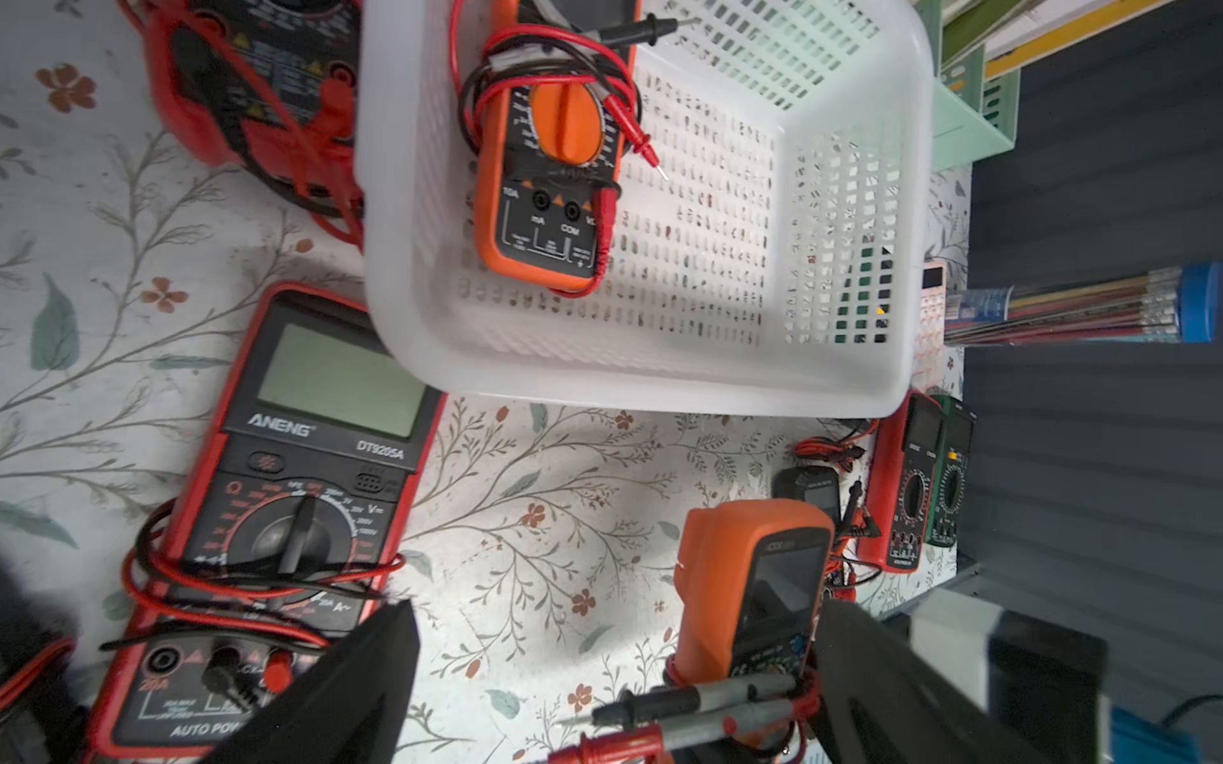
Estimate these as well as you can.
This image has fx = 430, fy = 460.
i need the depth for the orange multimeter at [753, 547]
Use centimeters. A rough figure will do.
19 cm
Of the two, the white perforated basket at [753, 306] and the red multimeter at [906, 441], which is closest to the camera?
the white perforated basket
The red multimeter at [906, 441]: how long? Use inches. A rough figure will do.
7 in
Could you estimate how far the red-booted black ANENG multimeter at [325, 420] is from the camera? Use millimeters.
194 mm
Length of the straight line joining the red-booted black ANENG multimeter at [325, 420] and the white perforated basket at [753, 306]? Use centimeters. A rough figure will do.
32 cm
